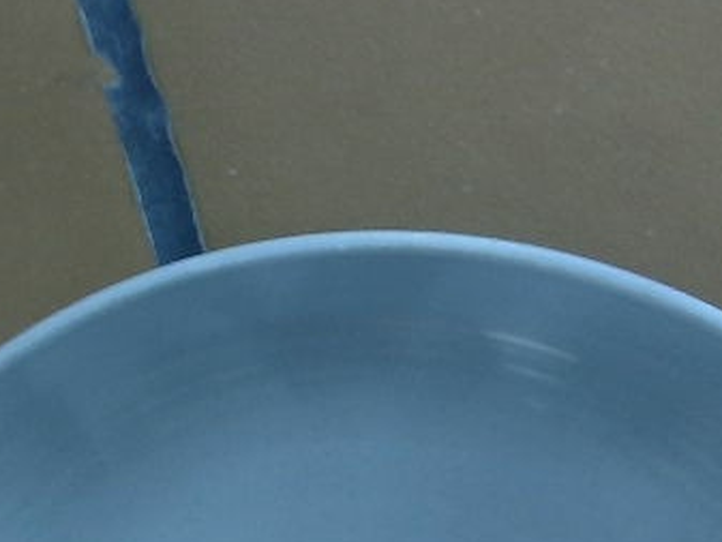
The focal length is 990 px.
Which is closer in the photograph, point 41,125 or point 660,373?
point 660,373

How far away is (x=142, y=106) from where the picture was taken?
17.6cm

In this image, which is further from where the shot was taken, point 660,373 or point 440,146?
point 440,146

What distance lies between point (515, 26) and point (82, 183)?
8.0cm

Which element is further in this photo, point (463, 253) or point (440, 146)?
point (440, 146)

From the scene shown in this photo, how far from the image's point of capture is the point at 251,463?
6.37 inches

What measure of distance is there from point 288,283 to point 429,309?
0.022m

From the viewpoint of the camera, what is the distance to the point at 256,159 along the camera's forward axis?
173 millimetres

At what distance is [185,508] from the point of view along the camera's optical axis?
16.2 centimetres

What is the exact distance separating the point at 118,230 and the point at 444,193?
0.188ft

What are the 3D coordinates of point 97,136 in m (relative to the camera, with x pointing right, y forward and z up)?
(-0.047, 0.176, 0.024)

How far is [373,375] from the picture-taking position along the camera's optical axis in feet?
0.522

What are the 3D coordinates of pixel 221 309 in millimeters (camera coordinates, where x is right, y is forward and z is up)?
(-21, 150, -6)

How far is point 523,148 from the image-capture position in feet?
0.560

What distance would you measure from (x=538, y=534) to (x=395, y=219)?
0.057 meters

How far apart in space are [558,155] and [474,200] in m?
0.016

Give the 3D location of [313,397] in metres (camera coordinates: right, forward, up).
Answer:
(-0.008, 0.160, -0.021)

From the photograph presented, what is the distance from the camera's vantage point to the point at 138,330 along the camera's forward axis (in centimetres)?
14.9

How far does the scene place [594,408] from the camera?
15.6cm

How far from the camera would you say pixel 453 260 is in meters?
0.143
